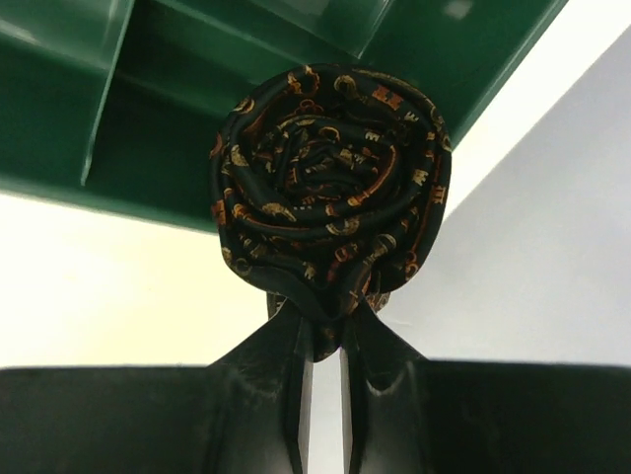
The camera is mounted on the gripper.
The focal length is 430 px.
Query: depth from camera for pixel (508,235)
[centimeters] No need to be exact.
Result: 34 centimetres
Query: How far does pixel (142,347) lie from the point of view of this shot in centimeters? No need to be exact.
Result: 32 centimetres
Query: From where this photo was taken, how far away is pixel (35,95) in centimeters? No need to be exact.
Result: 16 centimetres
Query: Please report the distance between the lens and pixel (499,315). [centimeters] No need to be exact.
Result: 33 centimetres
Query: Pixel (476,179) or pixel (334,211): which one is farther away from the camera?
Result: pixel (476,179)
